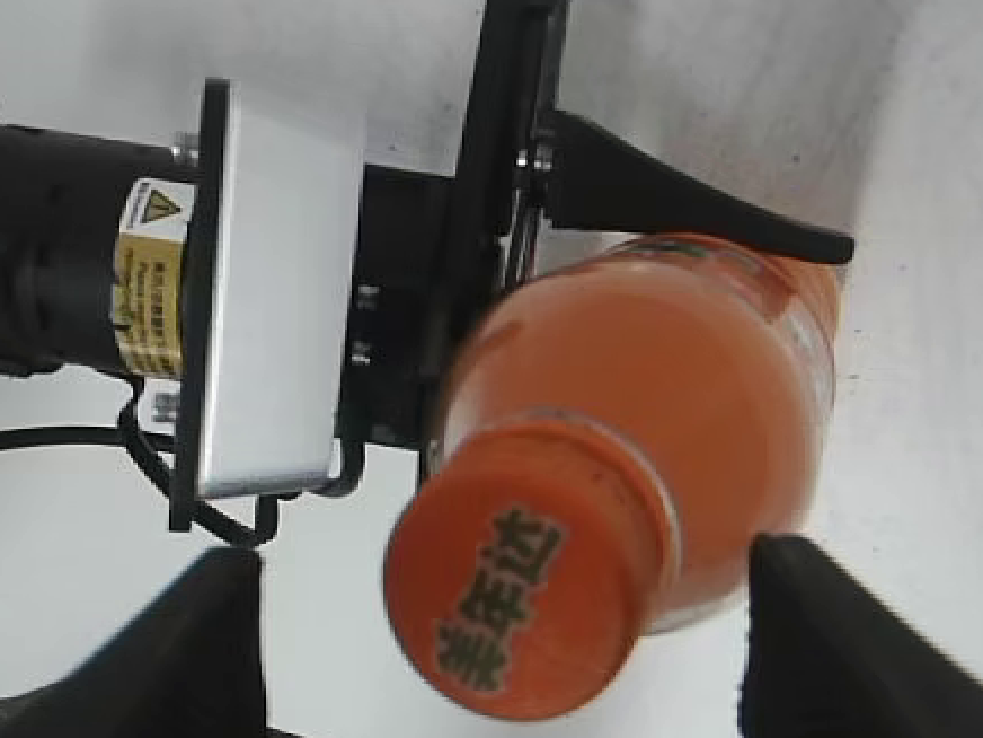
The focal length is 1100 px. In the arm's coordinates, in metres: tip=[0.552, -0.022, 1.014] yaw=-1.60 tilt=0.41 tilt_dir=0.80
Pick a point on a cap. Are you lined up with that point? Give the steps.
Cap: at (517, 599)
Going straight down, the gripper lands at: (506, 629)
Error right in the image ≈ 0.002 m
Error up in the image ≈ 0.005 m
Image right, in the arm's axes = (cos(yaw), sin(yaw)) = (cos(-1.60), sin(-1.60)) = (-0.029, -1.000)
Image up, in the arm's axes = (-sin(yaw), cos(yaw)) = (1.000, -0.029)
Move = error right · image right + error up · image up = 0.002 · (-0.029, -1.000) + 0.005 · (1.000, -0.029) = (0.005, -0.002) m
Goal = tip + move = (0.552, -0.022) + (0.005, -0.002) = (0.557, -0.024) m
Distance to move = √(0.005² + (-0.002)²) = 0.005 m
Lined up (within 0.02 m)? 0.005 < 0.02, so yes
